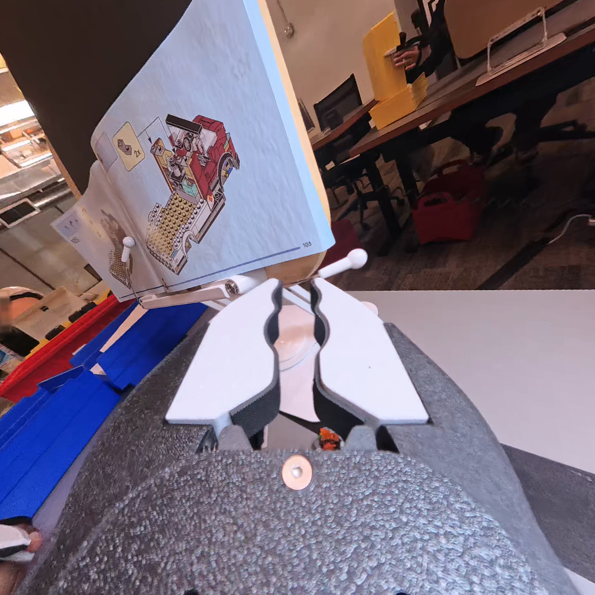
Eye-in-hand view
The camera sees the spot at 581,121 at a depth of 67.9 inches.
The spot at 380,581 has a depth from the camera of 1.5 inches.
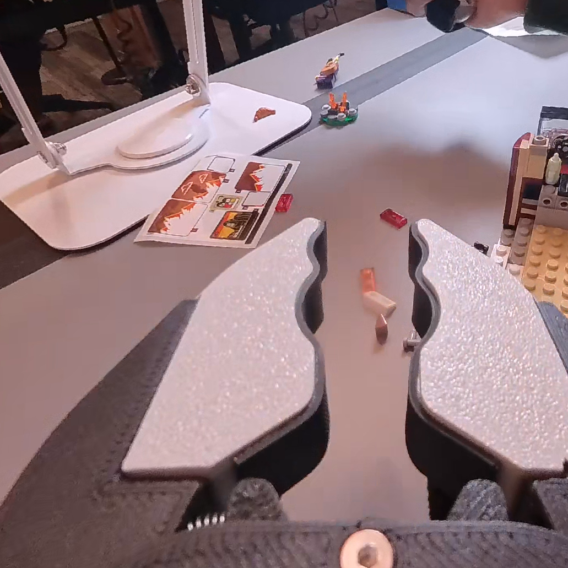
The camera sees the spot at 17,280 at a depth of 12.0 inches.
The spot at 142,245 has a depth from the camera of 11.9 inches.
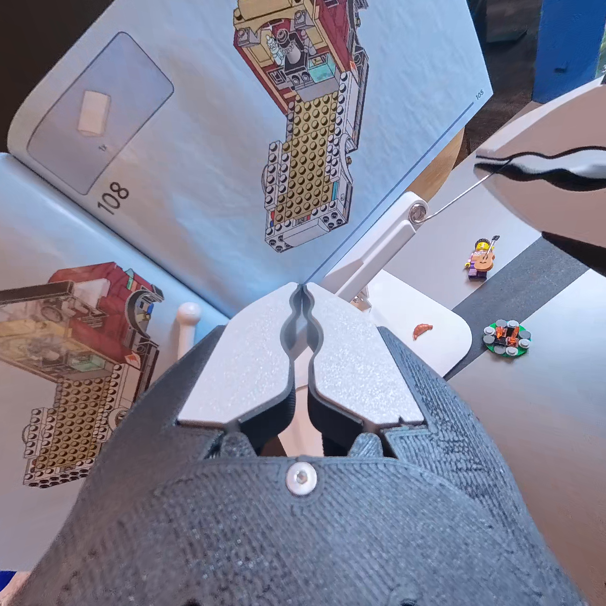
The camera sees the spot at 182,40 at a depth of 3.4 inches.
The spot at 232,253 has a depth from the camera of 4.5 inches.
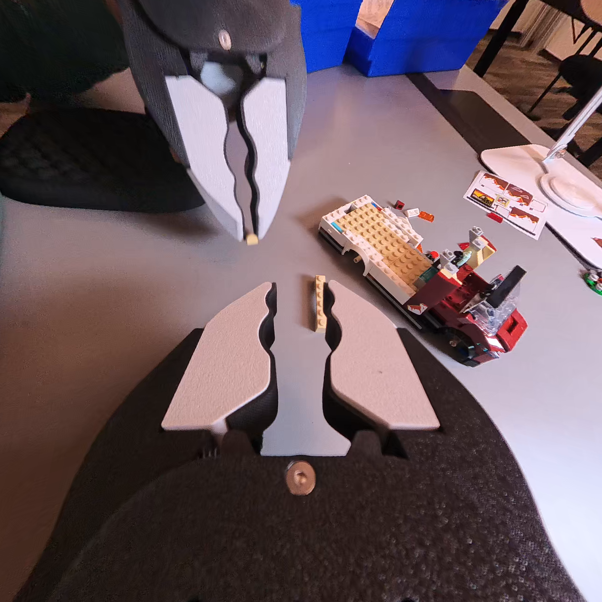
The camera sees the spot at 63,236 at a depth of 8.0 inches.
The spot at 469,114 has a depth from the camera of 17.2 inches.
